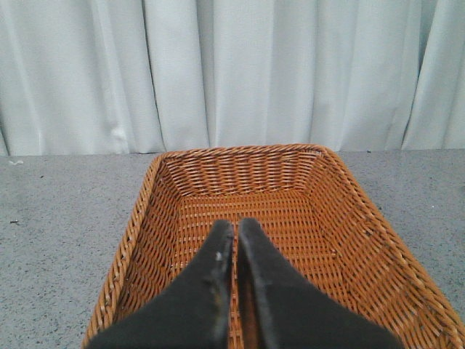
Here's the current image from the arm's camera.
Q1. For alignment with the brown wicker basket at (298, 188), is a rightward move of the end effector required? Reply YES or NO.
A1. YES

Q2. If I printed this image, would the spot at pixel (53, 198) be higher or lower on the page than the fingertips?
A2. Higher

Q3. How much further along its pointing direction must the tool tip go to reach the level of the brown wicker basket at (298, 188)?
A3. Approx. 13.8 in

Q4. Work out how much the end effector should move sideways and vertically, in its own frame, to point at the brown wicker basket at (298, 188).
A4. Right by 3.8 in / down by 5.5 in

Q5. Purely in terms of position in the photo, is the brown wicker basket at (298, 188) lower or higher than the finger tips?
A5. Higher

